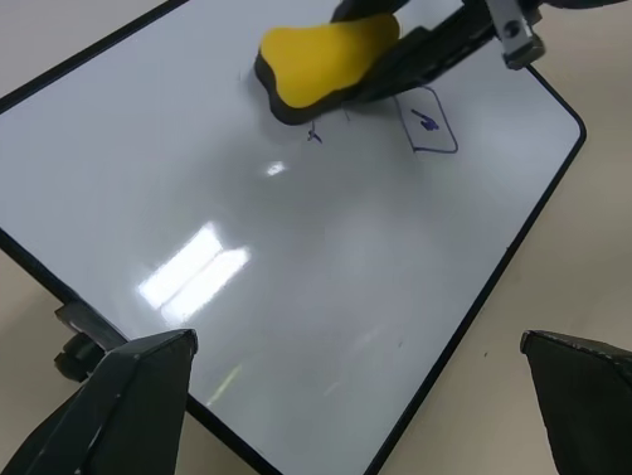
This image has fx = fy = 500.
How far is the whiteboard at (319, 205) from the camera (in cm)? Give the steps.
Actual size ~ 19.3 cm
Opposite edges: (119, 34), (465, 330)
Apparent size = sqrt((465 - 119)**2 + (330 - 34)**2) = 455 px
Depth = focal length * actual size / apparent size = 500 * 19.3 / 455 = 21.2 cm
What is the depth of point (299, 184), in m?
0.21
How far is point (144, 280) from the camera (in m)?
0.18
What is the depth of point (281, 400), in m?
0.19
